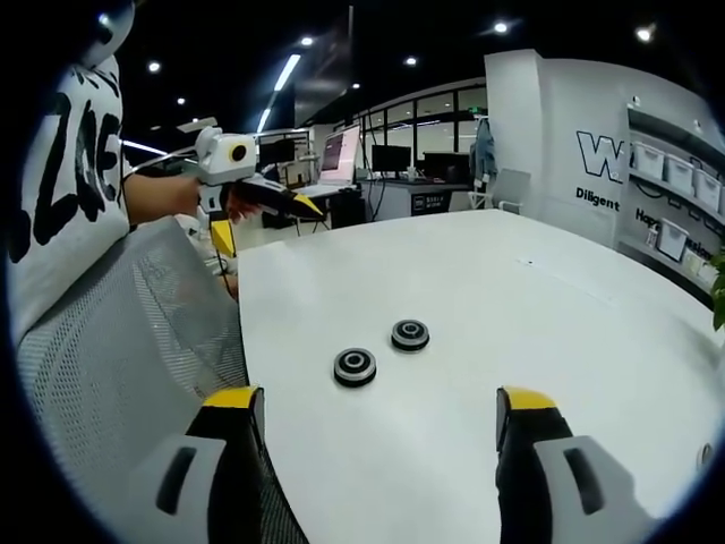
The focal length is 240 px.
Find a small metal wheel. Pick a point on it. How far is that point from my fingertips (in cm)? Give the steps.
Where the fingertips would meet: at (380, 387), depth ≈ 12.5 cm
Small metal wheel: at (356, 368), depth ≈ 21.8 cm
Ahead = object depth - fingertip depth = 21.8 - 12.5 = 9.3 cm
Right of the fingertips ≈ -2.0 cm
Down from the fingertips ≈ 2.5 cm
Distance = √(ahead² + right² + down²) = √(9.3² + (-2.0)² + 2.5²) = 9.8 cm
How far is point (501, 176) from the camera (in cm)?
206.0
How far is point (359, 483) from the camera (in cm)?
13.0
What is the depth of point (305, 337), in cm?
28.9
